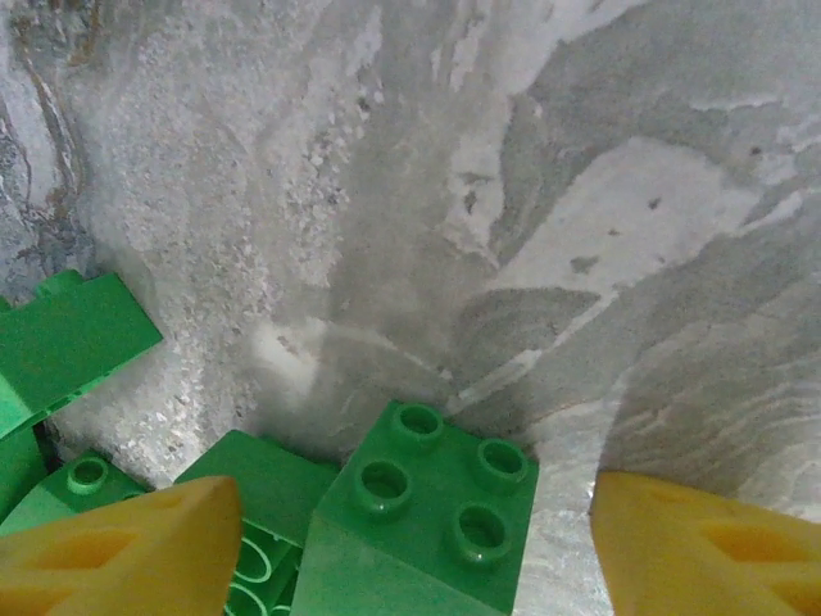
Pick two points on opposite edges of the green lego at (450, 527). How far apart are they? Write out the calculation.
Physical size ≈ 3.3 cm
Opposite edges: (319, 502), (524, 542)
Size in pixels = sqrt((524 - 319)^2 + (542 - 502)^2) = 209 px
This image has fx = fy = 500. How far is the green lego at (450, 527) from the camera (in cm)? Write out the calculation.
Distance = focal length * physical size / size in pixels = 500 * 3.3 / 209 = 7.9 cm
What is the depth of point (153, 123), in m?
0.094
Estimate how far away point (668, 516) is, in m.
0.071
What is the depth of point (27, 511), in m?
0.132
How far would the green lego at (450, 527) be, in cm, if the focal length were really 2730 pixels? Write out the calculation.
Distance = focal length * physical size / size in pixels = 2730 * 3.3 / 209 = 43.1 cm
